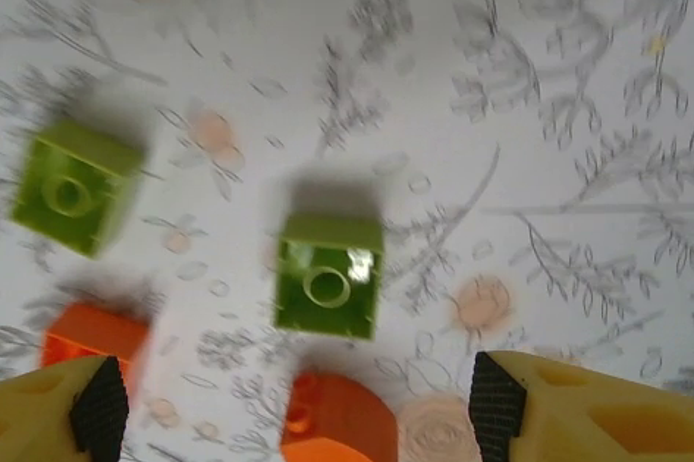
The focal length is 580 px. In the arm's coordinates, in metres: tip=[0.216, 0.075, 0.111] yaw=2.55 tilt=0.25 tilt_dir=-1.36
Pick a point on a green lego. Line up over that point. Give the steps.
Green lego: at (327, 275)
Spot straight below the gripper: (348, 192)
Gap right in the picture: about -0.004 m
Gap up in the picture: about -0.021 m
Picture right, in the arm's axes = (cos(yaw), sin(yaw)) = (cos(2.55), sin(2.55)) = (-0.830, 0.558)
Picture up, in the arm's axes = (-sin(yaw), cos(yaw)) = (-0.558, -0.830)
Move = gap right * picture right + gap up * picture up = -0.004 * (-0.830, 0.558) + (-0.021) * (-0.558, -0.830) = (0.015, 0.015) m
Goal = tip + move = (0.216, 0.075) + (0.015, 0.015) = (0.231, 0.090) m
Length of the move = sqrt(0.015^2 + 0.015^2) = 0.021 m
Lined up to begin with (within 0.02 m)? 0.021 >= 0.02, so no
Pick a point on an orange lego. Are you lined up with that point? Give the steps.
Orange lego: at (339, 440)
Spot straight below the gripper: (348, 192)
Gap right in the picture: about 0.000 m
Gap up in the picture: about -0.072 m
Picture right, in the arm's axes = (cos(yaw), sin(yaw)) = (cos(2.55), sin(2.55)) = (-0.830, 0.558)
Picture up, in the arm's axes = (-sin(yaw), cos(yaw)) = (-0.558, -0.830)
Move = gap right * picture right + gap up * picture up = 0.000 * (-0.830, 0.558) + (-0.072) * (-0.558, -0.830) = (0.040, 0.060) m
Goal = tip + move = (0.216, 0.075) + (0.040, 0.060) = (0.256, 0.135) m
Length of the move = sqrt(0.040^2 + 0.060^2) = 0.072 m
Lined up (within 0.02 m)? 0.072 >= 0.02, so no
